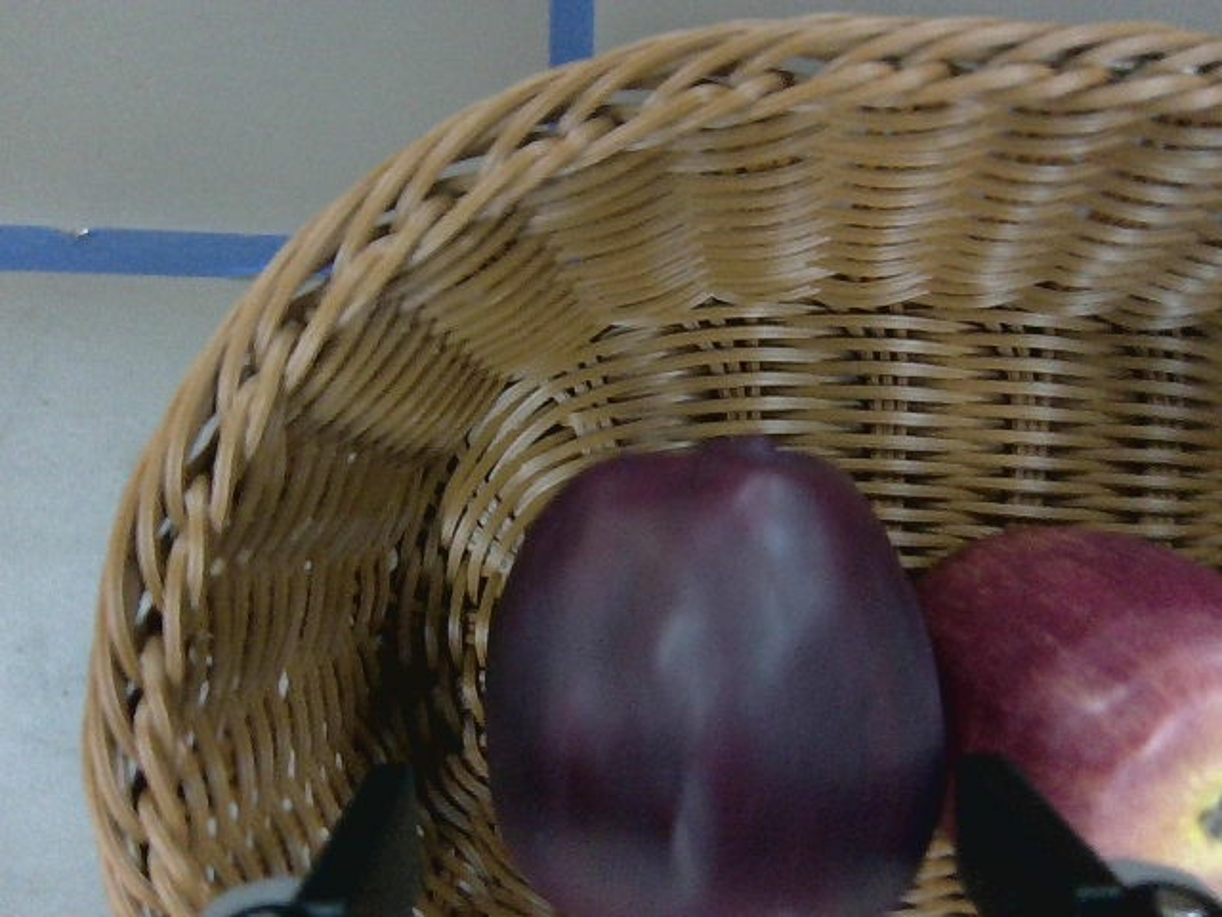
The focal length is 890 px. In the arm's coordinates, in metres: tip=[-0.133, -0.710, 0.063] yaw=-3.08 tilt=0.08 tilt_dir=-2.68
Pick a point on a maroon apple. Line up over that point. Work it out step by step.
Maroon apple: at (716, 669)
Where the gripper would land: (680, 778)
Offset right in the image ≈ 0.003 m
Offset up in the image ≈ 0.027 m
Image right, in the arm's axes = (cos(yaw), sin(yaw)) = (cos(-3.08), sin(-3.08)) = (-0.998, -0.062)
Image up, in the arm's axes = (-sin(yaw), cos(yaw)) = (0.062, -0.998)
Move = offset right · image right + offset up · image up = 0.003 · (-0.998, -0.062) + 0.027 · (0.062, -0.998) = (-0.001, -0.027) m
Goal = tip + move = (-0.133, -0.710) + (-0.001, -0.027) = (-0.134, -0.737) m
Distance to move = √((-0.001)² + (-0.027)²) = 0.027 m
Lined up before moving (within 0.02 m)? 0.027 ≥ 0.02, so no
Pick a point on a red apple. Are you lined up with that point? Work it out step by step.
Red apple: at (1089, 688)
Where the gripper would land: (680, 778)
Offset right in the image ≈ 0.065 m
Offset up in the image ≈ 0.019 m
Image right, in the arm's axes = (cos(yaw), sin(yaw)) = (cos(-3.08), sin(-3.08)) = (-0.998, -0.062)
Image up, in the arm's axes = (-sin(yaw), cos(yaw)) = (0.062, -0.998)
Move = offset right · image right + offset up · image up = 0.065 · (-0.998, -0.062) + 0.019 · (0.062, -0.998) = (-0.064, -0.023) m
Goal = tip + move = (-0.133, -0.710) + (-0.064, -0.023) = (-0.197, -0.733) m
Distance to move = √((-0.064)² + (-0.023)²) = 0.068 m
Lined up (within 0.02 m)? 0.068 ≥ 0.02, so no
